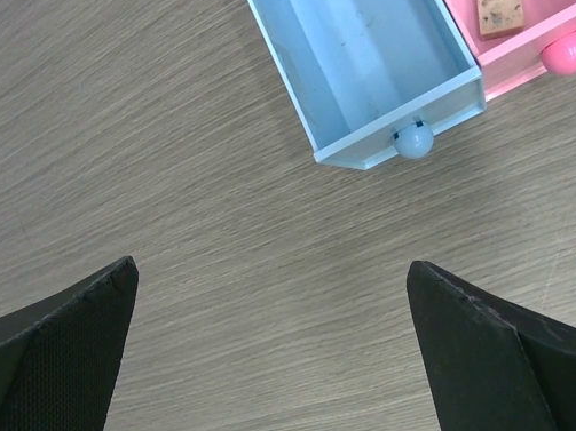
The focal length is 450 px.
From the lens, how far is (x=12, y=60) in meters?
0.377

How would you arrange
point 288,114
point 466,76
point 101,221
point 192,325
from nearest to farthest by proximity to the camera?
point 466,76 < point 288,114 < point 192,325 < point 101,221

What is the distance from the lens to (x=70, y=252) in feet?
1.162

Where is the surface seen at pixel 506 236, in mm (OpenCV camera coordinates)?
(116, 11, 237)

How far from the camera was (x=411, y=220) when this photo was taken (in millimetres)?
255

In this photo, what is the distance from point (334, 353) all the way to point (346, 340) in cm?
1.2

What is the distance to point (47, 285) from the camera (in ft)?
1.196

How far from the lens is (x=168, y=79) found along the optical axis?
0.317 meters

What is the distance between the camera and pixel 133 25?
32.8cm

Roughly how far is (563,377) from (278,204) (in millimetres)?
224

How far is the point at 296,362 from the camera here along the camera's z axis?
0.929 ft

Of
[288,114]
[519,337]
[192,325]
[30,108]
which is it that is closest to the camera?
[519,337]

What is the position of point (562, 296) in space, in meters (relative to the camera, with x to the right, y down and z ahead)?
(0.140, 0.041, 0.227)

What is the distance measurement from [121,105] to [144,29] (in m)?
0.058

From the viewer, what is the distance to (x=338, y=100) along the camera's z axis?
26.6 cm

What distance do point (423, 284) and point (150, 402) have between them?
0.264 metres

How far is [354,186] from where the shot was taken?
0.878ft

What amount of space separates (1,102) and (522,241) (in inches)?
16.29

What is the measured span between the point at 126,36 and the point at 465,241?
0.276 m

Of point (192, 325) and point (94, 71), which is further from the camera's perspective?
point (94, 71)

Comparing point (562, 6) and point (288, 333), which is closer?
point (562, 6)

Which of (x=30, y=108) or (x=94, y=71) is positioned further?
(x=30, y=108)

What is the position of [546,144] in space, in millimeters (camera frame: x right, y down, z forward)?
(133, -36, 229)
